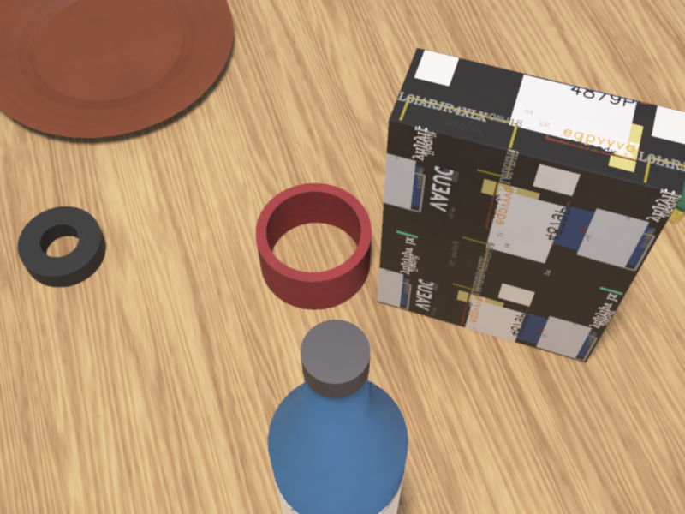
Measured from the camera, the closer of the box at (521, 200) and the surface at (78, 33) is the box at (521, 200).
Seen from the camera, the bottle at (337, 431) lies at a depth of 421 mm.
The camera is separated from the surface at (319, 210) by 752 mm.
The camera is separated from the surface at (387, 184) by 584 mm.
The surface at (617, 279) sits 590 mm from the camera.
